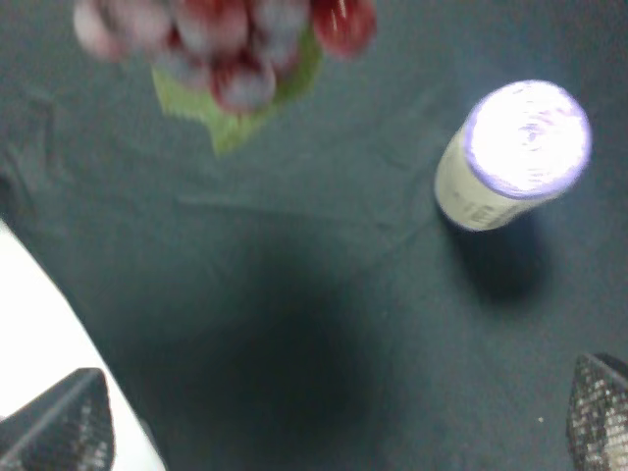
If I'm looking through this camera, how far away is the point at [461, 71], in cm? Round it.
around 45 centimetres
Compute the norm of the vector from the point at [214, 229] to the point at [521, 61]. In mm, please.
around 263 millimetres
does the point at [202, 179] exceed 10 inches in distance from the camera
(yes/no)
yes
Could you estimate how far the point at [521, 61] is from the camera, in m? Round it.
around 0.45 metres
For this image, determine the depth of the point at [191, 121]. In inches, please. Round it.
around 18 inches
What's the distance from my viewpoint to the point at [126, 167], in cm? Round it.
around 45 centimetres
